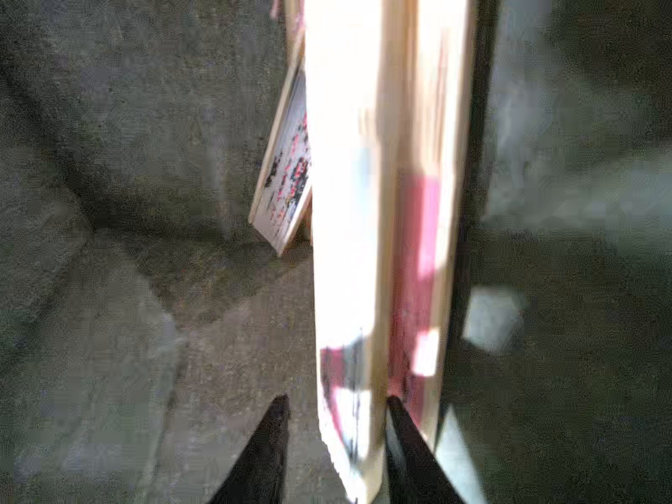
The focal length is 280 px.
Weighing the spot at pixel (406, 191) against the bag at pixel (85, 284) for camera distance, the nearer is the spot at pixel (406, 191).
The spot at pixel (243, 156) lies at roughly 172mm from the camera.
In the comparison between the spot at pixel (97, 97) and the spot at pixel (286, 447), the closer to the camera is the spot at pixel (286, 447).
The real-world distance between the bag at pixel (85, 284) and the spot at pixel (0, 100) is approximately 87mm.
The depth of the spot at pixel (95, 260) is 158mm.
Looking through the camera, the spot at pixel (182, 165) is about 171mm away.
